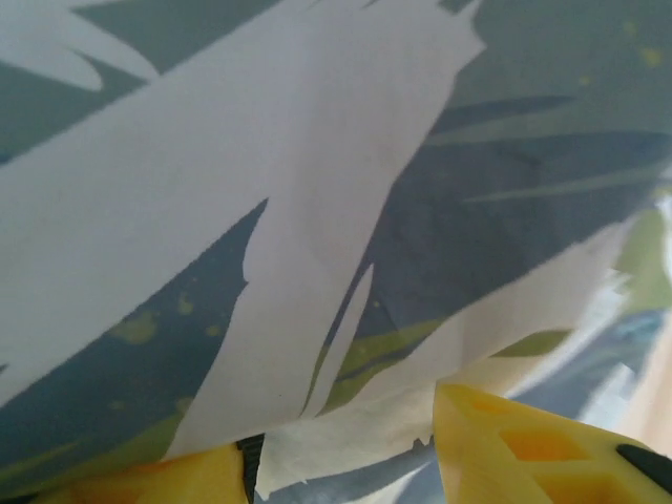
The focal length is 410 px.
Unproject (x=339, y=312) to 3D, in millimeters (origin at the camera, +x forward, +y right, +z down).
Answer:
(71, 1, 10)

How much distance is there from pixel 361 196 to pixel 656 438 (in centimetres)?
37.8

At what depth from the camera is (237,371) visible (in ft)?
0.211

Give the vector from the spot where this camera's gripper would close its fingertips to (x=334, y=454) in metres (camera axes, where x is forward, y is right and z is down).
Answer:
(0.001, -0.002, 0.012)

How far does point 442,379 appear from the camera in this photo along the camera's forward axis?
9.2cm

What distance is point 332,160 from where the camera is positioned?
6.3 centimetres

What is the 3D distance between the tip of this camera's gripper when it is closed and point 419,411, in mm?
17

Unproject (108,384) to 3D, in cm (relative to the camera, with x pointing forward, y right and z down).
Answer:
(5.6, -3.1, 1.8)

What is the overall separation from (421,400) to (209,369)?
0.051 m

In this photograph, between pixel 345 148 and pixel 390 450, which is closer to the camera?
pixel 345 148

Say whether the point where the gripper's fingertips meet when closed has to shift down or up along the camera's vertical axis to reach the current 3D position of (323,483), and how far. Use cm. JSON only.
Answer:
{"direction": "down", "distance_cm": 2.2}

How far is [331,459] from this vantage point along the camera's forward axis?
0.095m

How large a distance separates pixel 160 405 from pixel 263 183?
0.118 feet

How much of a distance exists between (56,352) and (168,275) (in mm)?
17

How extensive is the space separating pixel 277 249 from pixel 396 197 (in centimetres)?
2.3

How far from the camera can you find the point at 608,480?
0.186 feet

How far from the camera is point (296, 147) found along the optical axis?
0.060 metres

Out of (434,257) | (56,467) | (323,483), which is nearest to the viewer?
(56,467)

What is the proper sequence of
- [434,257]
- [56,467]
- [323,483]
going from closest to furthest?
1. [56,467]
2. [434,257]
3. [323,483]

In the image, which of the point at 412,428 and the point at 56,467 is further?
the point at 412,428

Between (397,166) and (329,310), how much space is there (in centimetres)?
2.7

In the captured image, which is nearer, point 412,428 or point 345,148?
point 345,148

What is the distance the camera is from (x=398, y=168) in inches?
2.76

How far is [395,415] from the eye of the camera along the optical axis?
92 millimetres

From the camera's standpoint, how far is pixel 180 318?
0.190 feet

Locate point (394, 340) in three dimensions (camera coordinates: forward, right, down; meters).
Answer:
(0.079, 0.011, 0.017)

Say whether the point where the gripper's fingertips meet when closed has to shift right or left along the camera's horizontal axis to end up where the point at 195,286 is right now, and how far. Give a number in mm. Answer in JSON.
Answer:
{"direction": "left", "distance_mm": 21}
